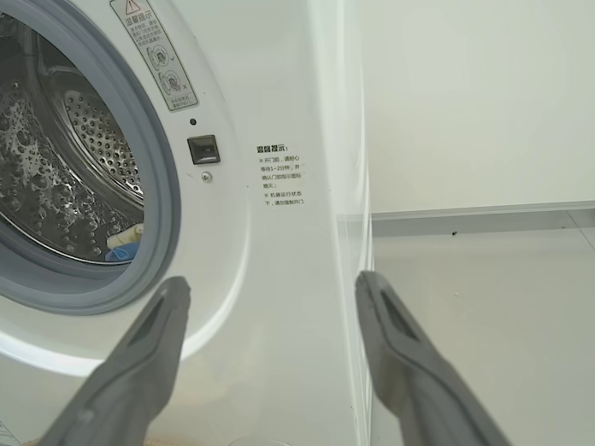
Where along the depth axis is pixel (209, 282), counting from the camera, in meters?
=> approximately 0.390 m
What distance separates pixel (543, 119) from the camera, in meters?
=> approximately 0.832 m
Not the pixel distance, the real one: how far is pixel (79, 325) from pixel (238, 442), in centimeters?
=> approximately 23.3 cm
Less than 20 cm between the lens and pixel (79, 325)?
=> nope
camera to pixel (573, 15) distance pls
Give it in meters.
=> approximately 0.737 m
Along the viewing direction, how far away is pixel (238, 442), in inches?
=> approximately 19.0 in
